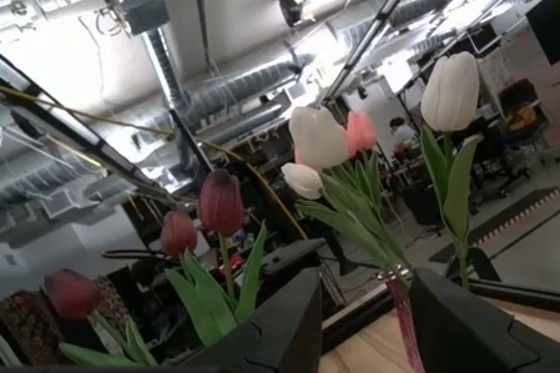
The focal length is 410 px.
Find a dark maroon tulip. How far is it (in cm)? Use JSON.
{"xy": [221, 208], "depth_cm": 29.6}
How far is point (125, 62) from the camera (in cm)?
349.2
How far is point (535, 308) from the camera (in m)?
0.52
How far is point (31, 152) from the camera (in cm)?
404.3
